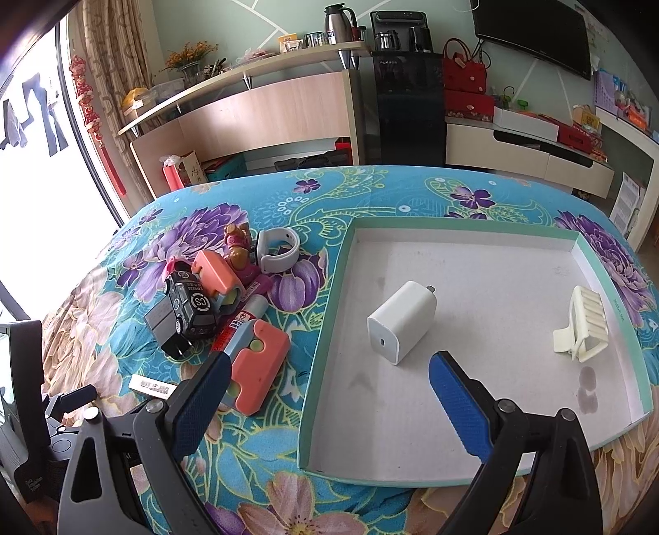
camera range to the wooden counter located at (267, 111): 46.6 inches.
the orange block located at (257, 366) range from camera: 6.5 inches.
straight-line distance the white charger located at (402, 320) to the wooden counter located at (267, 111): 59.2 inches.
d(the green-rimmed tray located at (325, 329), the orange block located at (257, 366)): 2.2 inches.
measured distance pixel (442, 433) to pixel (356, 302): 5.0 inches.
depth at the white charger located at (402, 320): 5.7 inches.
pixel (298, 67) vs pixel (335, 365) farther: Pixel (298, 67).
